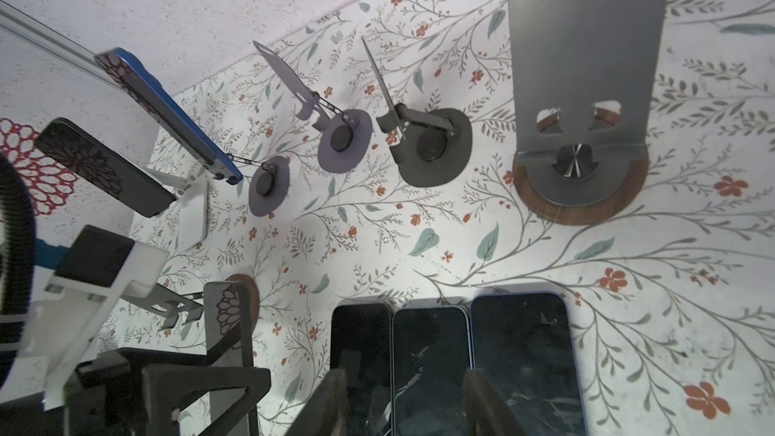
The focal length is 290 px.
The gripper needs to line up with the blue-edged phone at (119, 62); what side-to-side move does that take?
Left: 25 cm.

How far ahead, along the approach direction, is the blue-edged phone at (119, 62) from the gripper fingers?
22 cm.

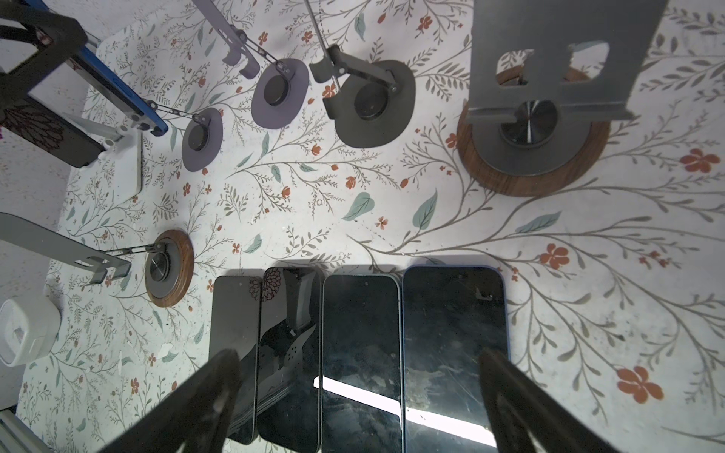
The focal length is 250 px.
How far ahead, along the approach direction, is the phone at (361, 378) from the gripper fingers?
7 cm.

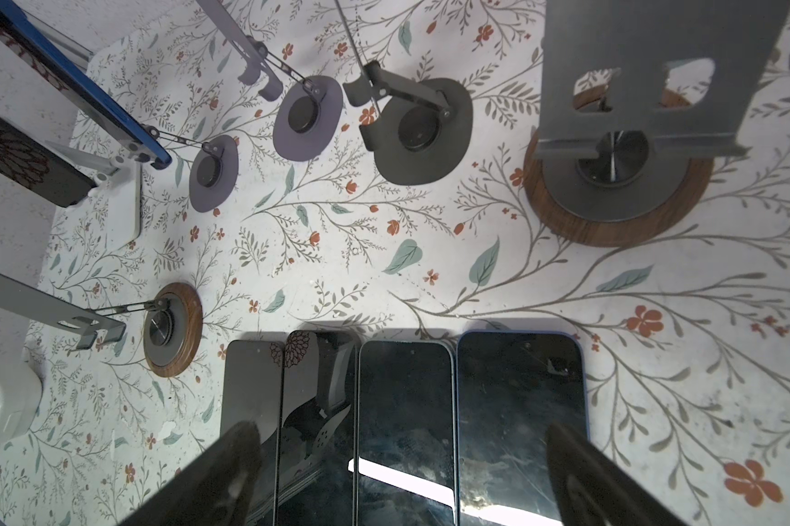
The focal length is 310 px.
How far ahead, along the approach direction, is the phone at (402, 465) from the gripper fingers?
6 cm.

